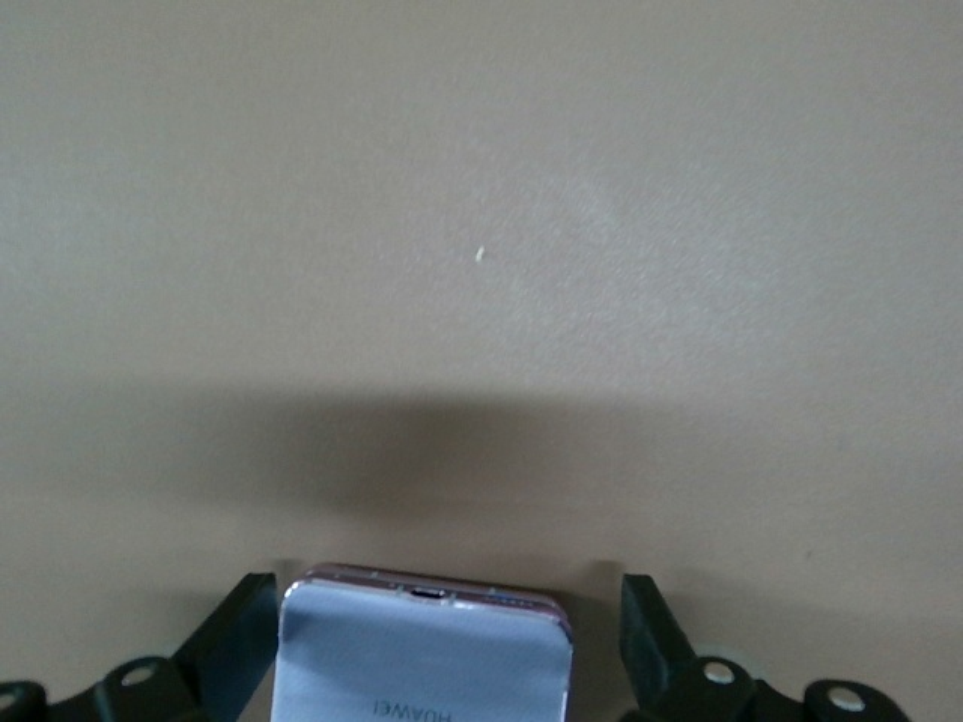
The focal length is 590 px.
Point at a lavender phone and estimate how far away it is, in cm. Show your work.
Pixel: (379, 646)
Edges: (280, 643), (571, 643)
Apparent size = 571 - 280 = 291 px
True size: about 7.3 cm
Distance = focal length * true size / apparent size = 590 * 7.3 / 291 = 14.8 cm
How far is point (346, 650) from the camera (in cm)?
14.5
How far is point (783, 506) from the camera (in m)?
0.154
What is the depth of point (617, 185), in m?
0.152
